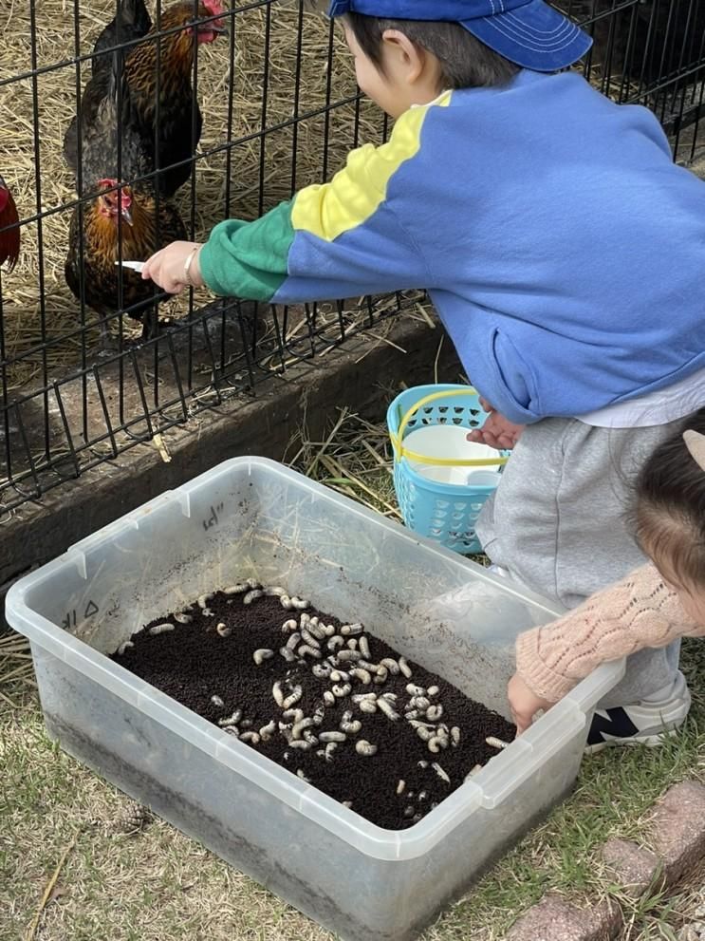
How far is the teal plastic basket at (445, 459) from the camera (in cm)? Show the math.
Edges: (449, 384), (449, 550)
Actual size ≈ 34.5 cm
Size in pixels = 550 − 384 = 166 px
Focal length ≈ 1370 px
Distance from the camera = focal length × actual size ÷ size in pixels = 1370 × 34.5 ÷ 166 = 284.7 cm
